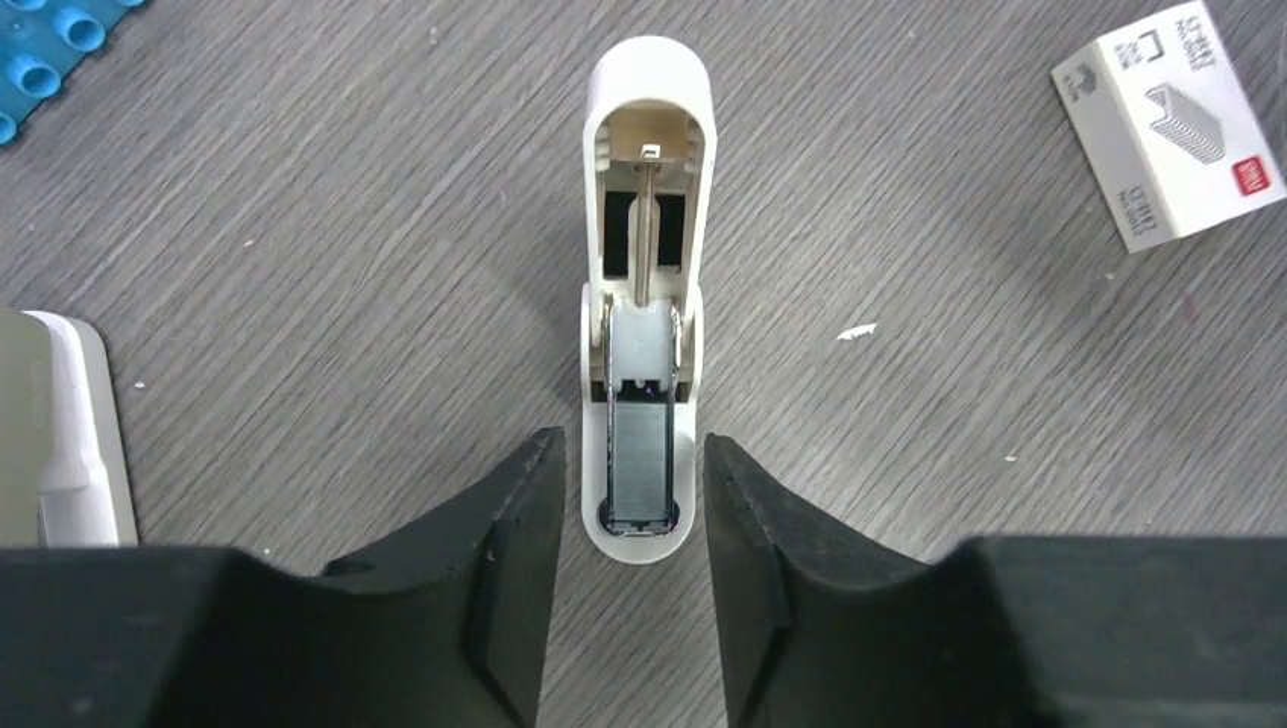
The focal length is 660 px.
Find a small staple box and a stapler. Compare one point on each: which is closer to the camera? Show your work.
Small staple box: at (1151, 90), depth ≈ 16.0 cm
Stapler: at (650, 114), depth ≈ 10.4 cm
Comparison: 10.4 < 16.0
Answer: stapler
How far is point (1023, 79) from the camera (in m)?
0.177
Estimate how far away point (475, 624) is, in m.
0.070
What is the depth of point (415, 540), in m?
0.083
